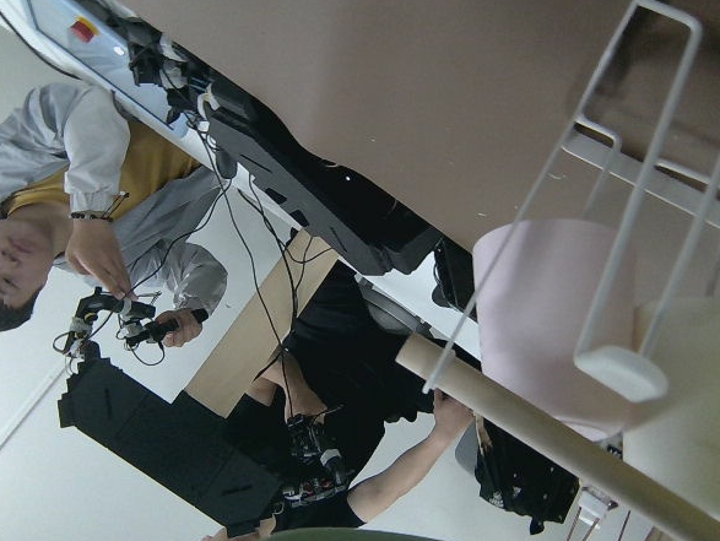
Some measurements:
What distance is point 620,324 from the camera at?
[1] 100.7 cm
[2] 10.9 cm
[3] 48.0 cm
[4] 22.9 cm
[4] 22.9 cm
How much distance separates the camera from point 631,318?
[1] 36.6 cm
[2] 23.7 cm
[3] 56.5 cm
[2] 23.7 cm
In this picture, how far from the camera is point 439,46?
[1] 63.6 cm
[2] 32.7 cm
[2] 32.7 cm
Can you tell how much farther the camera is from point 1,458 than from point 623,43?
[1] 358.0 cm
[2] 58.1 cm
[3] 195.3 cm
[4] 106.5 cm
[3] 195.3 cm
What distance separates point 371,32 from the camera?
[1] 35.1 cm
[2] 16.9 cm
[3] 11.8 cm
[4] 24.4 cm
[1] 35.1 cm
please estimate depth for point 364,232
[1] 57.7 cm
[2] 89.5 cm
[3] 138.8 cm
[1] 57.7 cm
